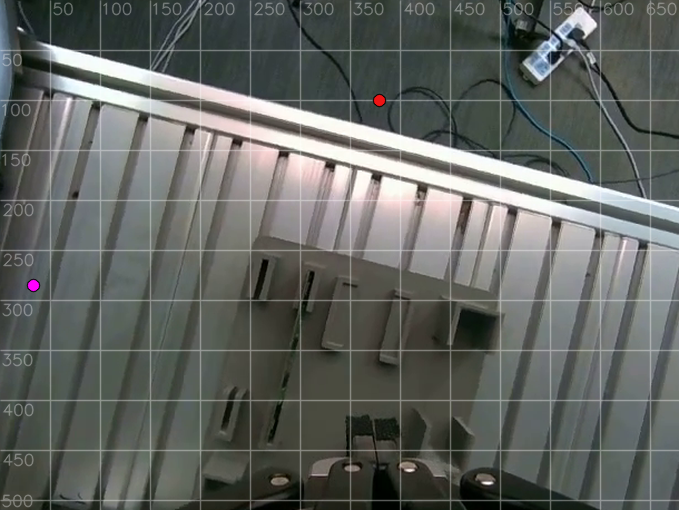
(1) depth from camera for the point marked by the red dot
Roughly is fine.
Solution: 121 cm
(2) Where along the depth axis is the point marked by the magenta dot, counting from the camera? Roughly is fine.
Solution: 36 cm
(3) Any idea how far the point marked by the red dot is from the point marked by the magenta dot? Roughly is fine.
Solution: 103 cm
